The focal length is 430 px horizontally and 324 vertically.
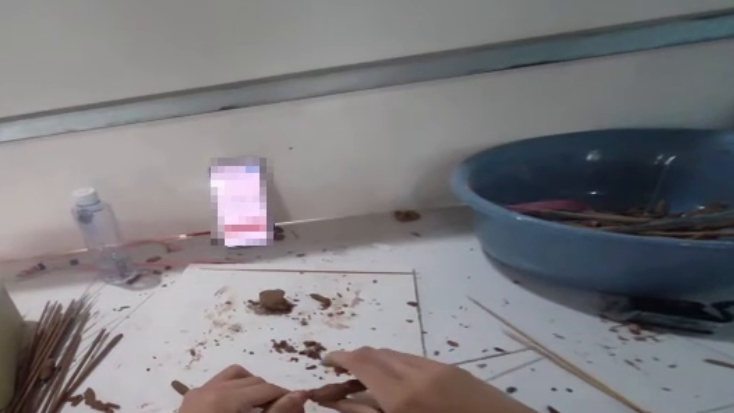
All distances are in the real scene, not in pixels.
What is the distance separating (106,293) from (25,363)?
19.6cm

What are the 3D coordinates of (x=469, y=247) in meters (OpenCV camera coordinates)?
(0.140, 0.082, 0.721)

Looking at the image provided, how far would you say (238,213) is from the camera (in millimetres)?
714

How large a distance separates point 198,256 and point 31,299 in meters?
0.285

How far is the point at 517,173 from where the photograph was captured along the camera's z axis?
0.790 m

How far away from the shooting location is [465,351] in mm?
477

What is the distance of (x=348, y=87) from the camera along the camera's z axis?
65.6cm

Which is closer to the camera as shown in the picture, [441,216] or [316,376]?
[316,376]

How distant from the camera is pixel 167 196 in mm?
686

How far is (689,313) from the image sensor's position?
55.2cm

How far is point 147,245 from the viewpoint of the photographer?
73.4 centimetres

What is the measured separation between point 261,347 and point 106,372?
0.599 ft

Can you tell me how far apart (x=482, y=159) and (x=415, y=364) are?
20.22 inches

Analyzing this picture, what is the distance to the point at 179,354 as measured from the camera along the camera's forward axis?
41.8cm

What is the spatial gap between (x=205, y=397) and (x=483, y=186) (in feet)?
2.064

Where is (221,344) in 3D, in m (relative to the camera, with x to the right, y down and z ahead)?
(-0.149, 0.193, 0.443)

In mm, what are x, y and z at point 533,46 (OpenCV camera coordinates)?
(165, -222, 699)

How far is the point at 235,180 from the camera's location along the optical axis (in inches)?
28.05

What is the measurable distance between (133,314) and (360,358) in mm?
355
